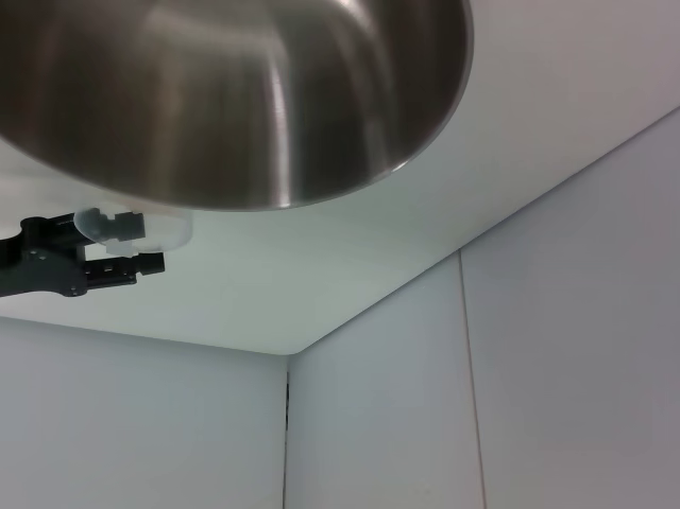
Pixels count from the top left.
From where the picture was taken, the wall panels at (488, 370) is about 55.0 cm away.
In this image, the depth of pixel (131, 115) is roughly 34.8 cm.
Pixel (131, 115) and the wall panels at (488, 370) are 35.5 cm apart.
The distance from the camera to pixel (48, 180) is 49.7 cm.
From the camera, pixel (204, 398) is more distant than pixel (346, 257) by 22.2 cm.
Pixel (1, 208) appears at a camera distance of 53.1 cm.
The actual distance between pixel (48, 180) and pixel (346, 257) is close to 26.9 cm.
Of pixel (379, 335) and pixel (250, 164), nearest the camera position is pixel (250, 164).
